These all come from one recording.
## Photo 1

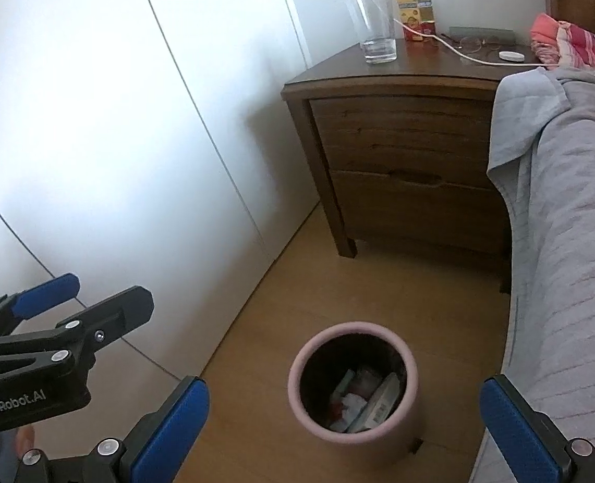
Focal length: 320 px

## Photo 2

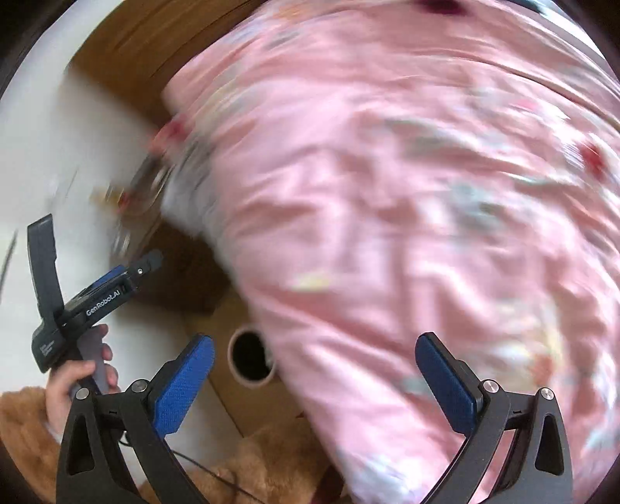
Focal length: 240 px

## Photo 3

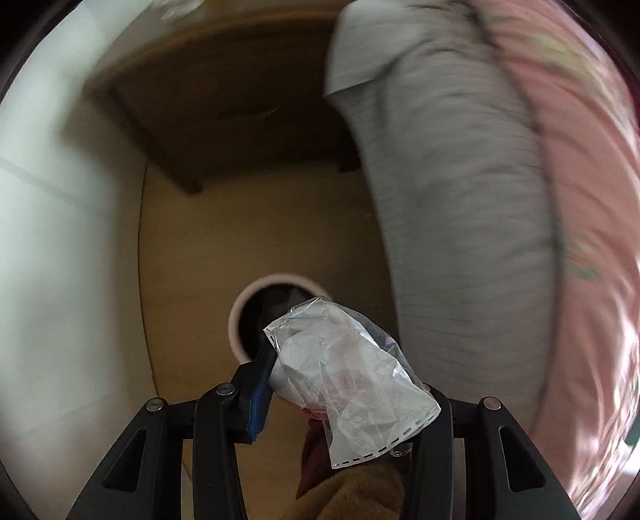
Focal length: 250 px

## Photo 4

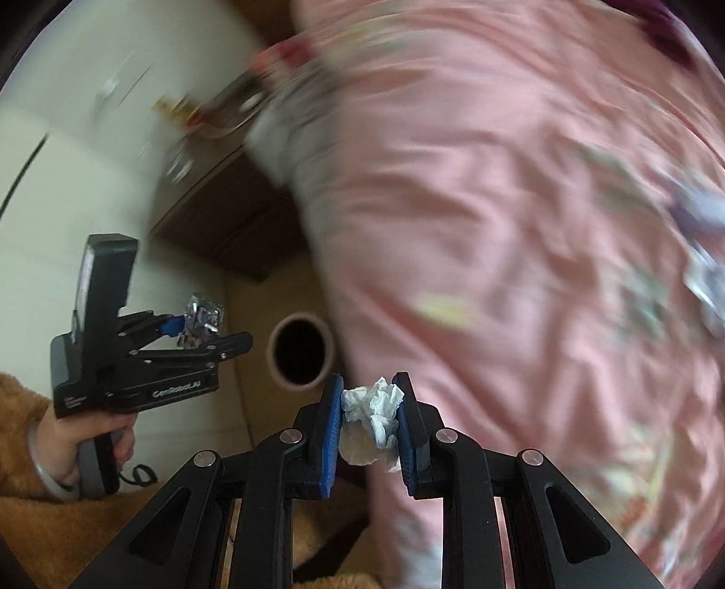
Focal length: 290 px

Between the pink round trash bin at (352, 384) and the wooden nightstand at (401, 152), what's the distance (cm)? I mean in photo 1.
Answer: approximately 40.7 cm
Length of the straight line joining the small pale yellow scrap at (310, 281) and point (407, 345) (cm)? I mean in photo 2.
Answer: approximately 11.7 cm
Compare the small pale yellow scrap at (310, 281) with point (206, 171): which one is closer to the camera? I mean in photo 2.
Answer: the small pale yellow scrap at (310, 281)
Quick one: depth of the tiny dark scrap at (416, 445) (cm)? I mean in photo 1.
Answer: approximately 46.6 cm
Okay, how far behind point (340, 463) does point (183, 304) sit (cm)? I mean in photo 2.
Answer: approximately 65.2 cm
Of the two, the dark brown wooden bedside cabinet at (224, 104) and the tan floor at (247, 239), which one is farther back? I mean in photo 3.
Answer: the tan floor
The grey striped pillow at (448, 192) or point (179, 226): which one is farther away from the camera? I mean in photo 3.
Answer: point (179, 226)
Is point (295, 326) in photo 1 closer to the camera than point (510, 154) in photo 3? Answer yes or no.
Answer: no
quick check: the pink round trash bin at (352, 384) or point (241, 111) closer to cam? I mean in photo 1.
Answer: the pink round trash bin at (352, 384)
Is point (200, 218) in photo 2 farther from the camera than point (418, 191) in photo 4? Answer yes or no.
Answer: yes
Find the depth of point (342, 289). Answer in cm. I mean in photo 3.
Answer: approximately 62.1 cm
